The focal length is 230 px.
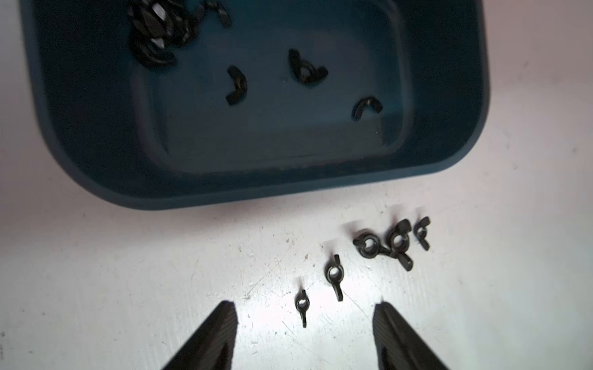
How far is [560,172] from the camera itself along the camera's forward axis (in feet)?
0.732

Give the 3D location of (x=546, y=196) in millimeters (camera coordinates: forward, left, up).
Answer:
(221, -252, -11)

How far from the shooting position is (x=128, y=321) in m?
0.171

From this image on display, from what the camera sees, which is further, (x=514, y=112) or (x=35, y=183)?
(x=514, y=112)

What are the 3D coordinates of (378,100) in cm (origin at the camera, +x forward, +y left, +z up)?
(19.5, -7.1, 6.8)

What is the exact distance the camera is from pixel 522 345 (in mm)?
216

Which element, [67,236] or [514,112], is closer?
[67,236]

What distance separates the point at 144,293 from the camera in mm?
173

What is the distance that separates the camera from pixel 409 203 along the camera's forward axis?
7.91 inches

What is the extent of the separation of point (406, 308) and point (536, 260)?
0.476 ft

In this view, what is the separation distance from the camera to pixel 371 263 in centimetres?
19.6

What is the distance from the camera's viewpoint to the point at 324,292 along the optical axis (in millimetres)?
191

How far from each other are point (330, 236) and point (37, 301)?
0.212 metres

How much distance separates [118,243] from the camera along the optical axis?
0.559ft

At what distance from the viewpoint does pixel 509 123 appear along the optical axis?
21.5cm

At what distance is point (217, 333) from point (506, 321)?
27.8 centimetres

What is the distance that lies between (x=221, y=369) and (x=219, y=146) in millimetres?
134

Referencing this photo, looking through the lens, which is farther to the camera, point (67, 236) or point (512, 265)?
point (512, 265)

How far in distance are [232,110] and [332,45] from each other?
3.80 inches

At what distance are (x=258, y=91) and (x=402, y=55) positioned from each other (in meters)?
0.130

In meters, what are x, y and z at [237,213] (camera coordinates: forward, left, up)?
(0.182, 0.046, -0.021)
